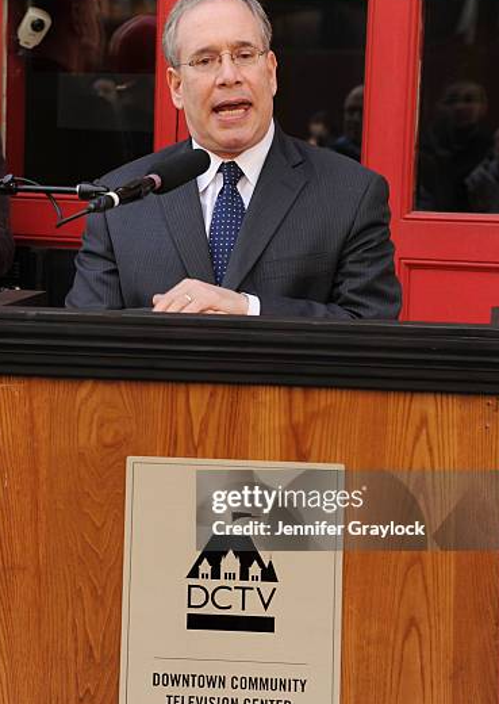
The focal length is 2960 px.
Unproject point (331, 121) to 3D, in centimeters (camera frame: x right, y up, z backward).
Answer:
(22, 61, -778)

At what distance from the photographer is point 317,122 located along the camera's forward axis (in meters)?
7.90

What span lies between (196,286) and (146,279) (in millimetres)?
808

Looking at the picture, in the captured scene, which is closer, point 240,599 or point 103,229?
point 240,599

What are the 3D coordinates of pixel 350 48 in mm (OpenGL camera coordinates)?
(251, 753, -7346)

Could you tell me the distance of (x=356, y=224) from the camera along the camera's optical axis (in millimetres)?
5342

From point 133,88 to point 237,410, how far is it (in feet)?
12.7

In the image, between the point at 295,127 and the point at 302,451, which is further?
the point at 295,127

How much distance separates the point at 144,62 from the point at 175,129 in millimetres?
218

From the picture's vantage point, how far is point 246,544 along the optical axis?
383cm

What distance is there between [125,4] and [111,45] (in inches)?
4.4

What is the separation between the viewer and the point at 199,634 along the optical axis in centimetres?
384

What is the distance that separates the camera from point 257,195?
5.35 meters

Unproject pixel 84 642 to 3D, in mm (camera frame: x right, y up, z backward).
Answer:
(-217, -382, -3893)

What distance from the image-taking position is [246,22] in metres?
5.31

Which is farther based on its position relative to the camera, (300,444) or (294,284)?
(294,284)

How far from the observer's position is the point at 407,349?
12.3 feet

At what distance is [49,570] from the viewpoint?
3910 millimetres

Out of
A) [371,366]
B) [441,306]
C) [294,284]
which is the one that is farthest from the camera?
[441,306]

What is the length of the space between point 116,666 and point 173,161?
837 millimetres

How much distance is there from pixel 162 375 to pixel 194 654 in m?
0.36

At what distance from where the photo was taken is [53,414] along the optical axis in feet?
12.8

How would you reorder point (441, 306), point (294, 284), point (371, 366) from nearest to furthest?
point (371, 366) < point (294, 284) < point (441, 306)
